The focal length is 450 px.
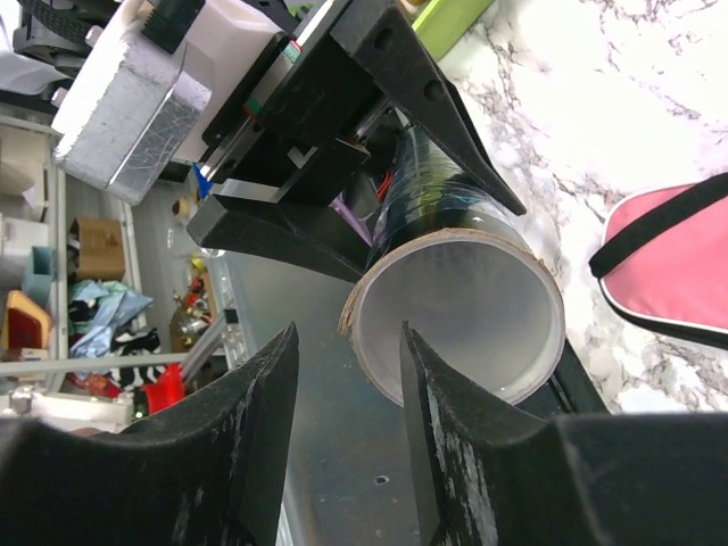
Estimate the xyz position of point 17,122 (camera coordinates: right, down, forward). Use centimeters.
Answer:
(-173.9, -76.2, 219.7)

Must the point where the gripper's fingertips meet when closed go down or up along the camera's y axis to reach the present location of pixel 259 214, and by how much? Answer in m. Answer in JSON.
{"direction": "up", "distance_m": 0.045}

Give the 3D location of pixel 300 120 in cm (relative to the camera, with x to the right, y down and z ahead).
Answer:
(-2.6, -6.1, 17.5)

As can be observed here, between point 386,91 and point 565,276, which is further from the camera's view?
point 565,276

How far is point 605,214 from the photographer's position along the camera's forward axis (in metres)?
0.372

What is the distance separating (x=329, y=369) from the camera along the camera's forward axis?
2.108 feet

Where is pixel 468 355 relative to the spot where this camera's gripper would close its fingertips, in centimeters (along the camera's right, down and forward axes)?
(4.4, 1.0, 1.8)

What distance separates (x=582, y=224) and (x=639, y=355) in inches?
4.61

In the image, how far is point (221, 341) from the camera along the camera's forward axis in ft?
2.919

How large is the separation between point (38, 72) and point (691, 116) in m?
0.497

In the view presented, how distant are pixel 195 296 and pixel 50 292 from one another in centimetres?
59.9

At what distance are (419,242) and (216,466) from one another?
0.101 m

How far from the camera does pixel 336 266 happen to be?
0.697 feet

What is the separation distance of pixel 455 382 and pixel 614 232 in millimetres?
307

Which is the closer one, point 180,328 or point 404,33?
point 404,33

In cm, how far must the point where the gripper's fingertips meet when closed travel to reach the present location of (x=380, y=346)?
1.3

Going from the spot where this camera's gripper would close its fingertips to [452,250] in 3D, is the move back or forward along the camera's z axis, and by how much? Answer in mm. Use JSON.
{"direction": "forward", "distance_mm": 19}

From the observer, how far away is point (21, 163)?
215.4cm

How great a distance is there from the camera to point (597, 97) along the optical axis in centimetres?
38.2

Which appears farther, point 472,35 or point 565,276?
point 472,35

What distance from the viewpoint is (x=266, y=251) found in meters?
0.196

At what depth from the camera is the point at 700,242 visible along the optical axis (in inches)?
11.71

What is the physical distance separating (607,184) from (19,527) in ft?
1.377

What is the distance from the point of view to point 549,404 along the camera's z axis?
1.321ft

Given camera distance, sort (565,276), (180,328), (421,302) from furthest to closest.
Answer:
1. (180,328)
2. (565,276)
3. (421,302)

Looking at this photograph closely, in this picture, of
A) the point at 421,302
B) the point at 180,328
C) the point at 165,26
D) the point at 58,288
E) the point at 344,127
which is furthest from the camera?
the point at 180,328

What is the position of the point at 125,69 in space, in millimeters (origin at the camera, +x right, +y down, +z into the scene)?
(-56, -48, 103)
